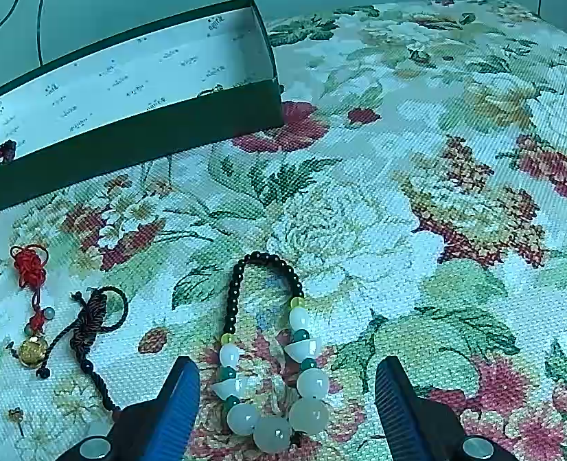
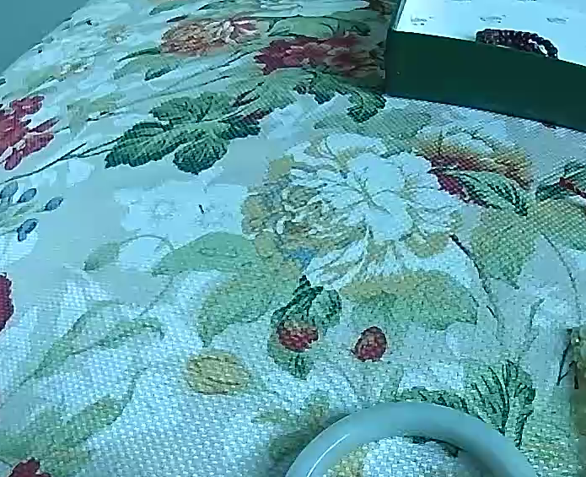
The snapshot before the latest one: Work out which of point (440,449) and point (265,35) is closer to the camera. Point (440,449).
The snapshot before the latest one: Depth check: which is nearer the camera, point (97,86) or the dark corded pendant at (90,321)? The dark corded pendant at (90,321).
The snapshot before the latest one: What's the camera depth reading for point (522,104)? 0.254m.
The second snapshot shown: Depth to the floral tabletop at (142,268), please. 0.183m.
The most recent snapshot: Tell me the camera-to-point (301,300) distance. 0.165m.
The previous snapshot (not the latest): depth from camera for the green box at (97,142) 0.252m.
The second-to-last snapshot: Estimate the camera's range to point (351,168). 0.231m.
